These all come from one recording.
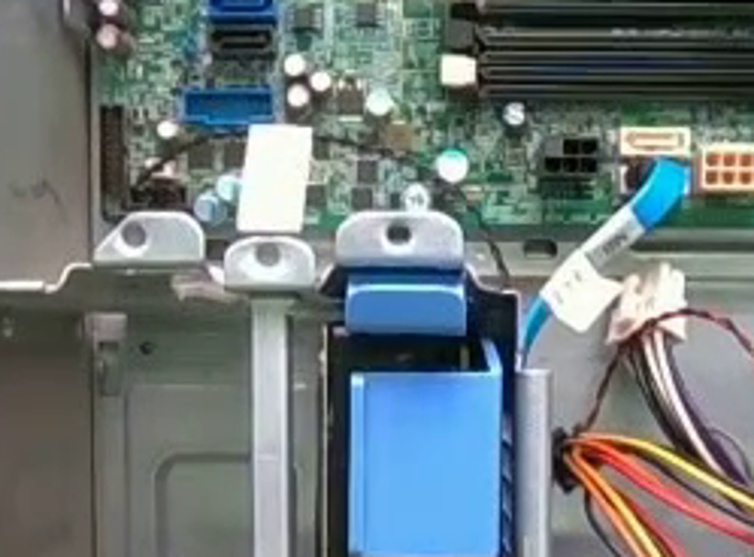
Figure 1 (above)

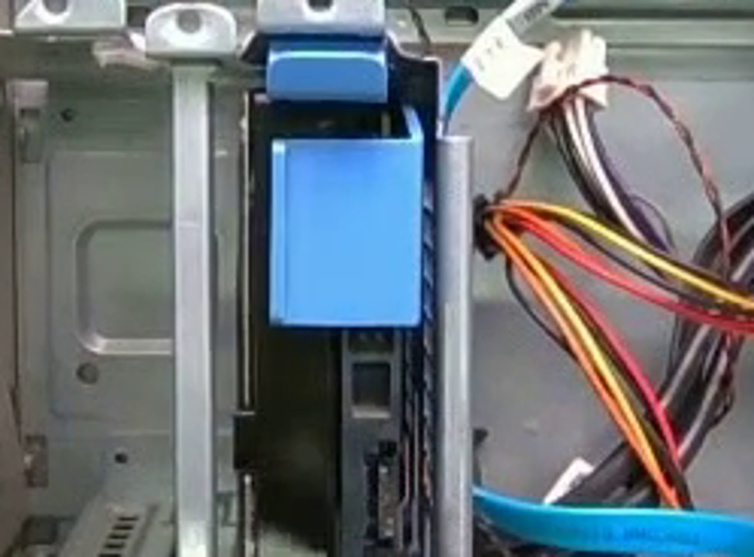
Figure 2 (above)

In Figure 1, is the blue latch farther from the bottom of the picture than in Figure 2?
no
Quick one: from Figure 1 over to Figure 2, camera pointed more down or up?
down
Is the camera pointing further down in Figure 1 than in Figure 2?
no
